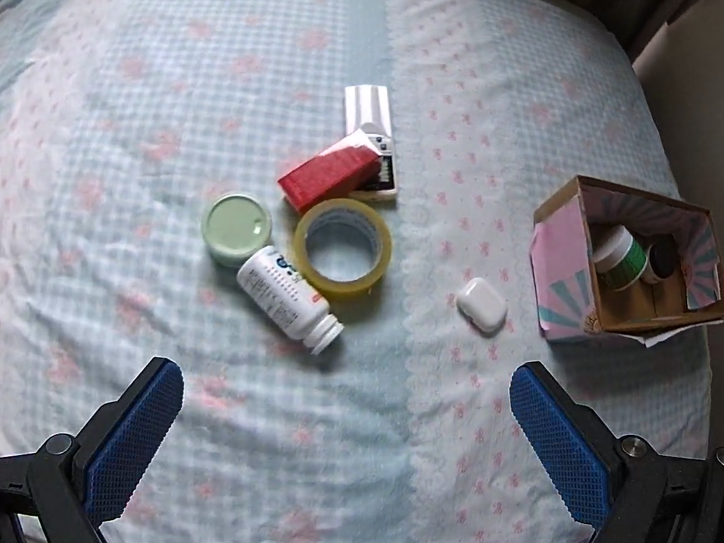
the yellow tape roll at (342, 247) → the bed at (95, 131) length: 0.354 m.
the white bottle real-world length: 0.108 m.
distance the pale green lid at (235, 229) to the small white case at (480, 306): 0.269 m.
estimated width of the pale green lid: 0.068 m.
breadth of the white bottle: 0.049 m.
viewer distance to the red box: 0.389 m.
